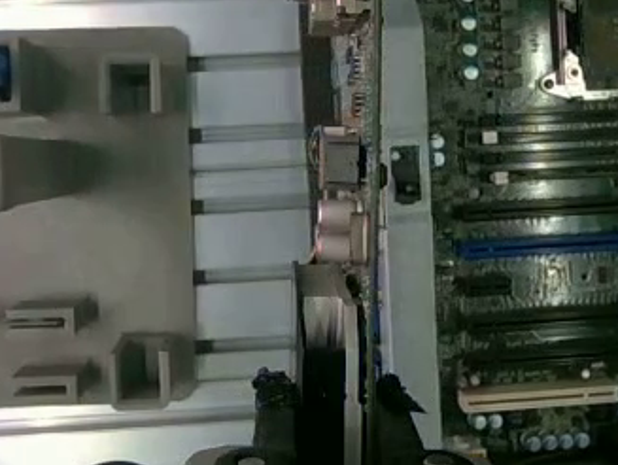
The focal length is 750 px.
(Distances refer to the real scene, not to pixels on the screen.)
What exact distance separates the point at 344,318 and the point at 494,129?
0.918 feet

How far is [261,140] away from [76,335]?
0.491ft

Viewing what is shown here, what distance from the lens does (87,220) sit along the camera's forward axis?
1.349 ft

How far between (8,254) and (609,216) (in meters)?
0.332

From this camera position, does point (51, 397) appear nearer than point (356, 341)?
No

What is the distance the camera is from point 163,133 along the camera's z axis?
409 mm

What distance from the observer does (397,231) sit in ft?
0.839

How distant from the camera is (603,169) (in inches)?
16.08

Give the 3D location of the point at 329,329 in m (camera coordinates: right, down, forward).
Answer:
(0.004, 0.018, 0.143)

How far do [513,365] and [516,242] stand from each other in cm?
6.8

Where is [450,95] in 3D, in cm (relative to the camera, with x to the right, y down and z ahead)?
(7.7, -7.5, 40.1)

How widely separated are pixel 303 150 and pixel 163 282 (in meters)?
0.108

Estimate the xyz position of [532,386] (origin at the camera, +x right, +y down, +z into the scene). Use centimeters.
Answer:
(12.2, 8.4, 41.6)

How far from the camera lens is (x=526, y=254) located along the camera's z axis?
1.347ft

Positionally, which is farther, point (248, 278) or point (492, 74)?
point (248, 278)

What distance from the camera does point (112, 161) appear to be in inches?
16.08

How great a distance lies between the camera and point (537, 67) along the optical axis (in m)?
0.401

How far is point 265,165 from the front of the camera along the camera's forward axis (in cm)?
42.0

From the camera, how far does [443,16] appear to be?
395 mm

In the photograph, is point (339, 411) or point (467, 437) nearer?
point (339, 411)

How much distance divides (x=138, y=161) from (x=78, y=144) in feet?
0.113

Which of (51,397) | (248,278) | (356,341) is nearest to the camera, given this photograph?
(356,341)

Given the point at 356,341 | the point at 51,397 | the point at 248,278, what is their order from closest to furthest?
the point at 356,341
the point at 51,397
the point at 248,278
